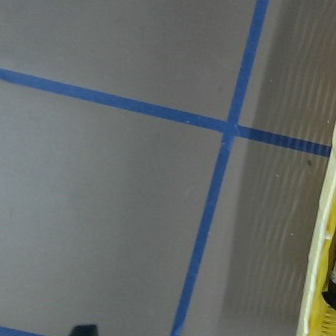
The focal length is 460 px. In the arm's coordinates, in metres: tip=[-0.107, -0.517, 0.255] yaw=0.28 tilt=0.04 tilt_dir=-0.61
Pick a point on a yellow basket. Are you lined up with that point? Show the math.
Yellow basket: pixel (333, 224)
Spot straight below the gripper: (211, 193)
Gap right in the image ≈ 0.095 m
Gap up in the image ≈ -0.019 m
Image right, in the arm's axes = (cos(yaw), sin(yaw)) = (cos(0.28), sin(0.28)) = (0.961, 0.276)
Image up, in the arm's axes = (-sin(yaw), cos(yaw)) = (-0.276, 0.961)
Move = gap right * image right + gap up * image up = 0.095 * (0.961, 0.276) + (-0.019) * (-0.276, 0.961) = (0.097, 0.008) m
Target = tip + move = (-0.107, -0.517) + (0.097, 0.008) = (-0.010, -0.509) m
Distance to move = sqrt(0.097^2 + 0.008^2) = 0.097 m
Lined up (within 0.02 m)? 0.097 >= 0.02, so no
